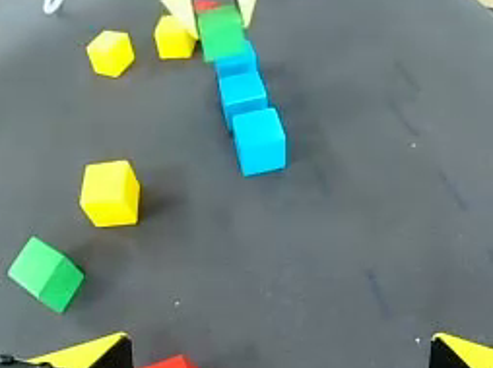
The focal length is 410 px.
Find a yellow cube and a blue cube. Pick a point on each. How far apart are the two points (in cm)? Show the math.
Yellow cube: pixel (109, 190), depth ≈ 23.1 cm
Blue cube: pixel (259, 134), depth ≈ 25.8 cm
Gap across the image ≈ 9.6 cm
Depth gap = 25.8 - 23.1 = 2.7 cm
Total distance = sqrt(gap across the image^2 + depth gap^2) = sqrt(9.6^2 + 2.7^2) = 10.0 cm
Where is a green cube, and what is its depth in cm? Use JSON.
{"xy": [39, 270], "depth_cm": 19.8}
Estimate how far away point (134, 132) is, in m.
0.300
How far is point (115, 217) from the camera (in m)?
0.242
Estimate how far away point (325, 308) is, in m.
0.223
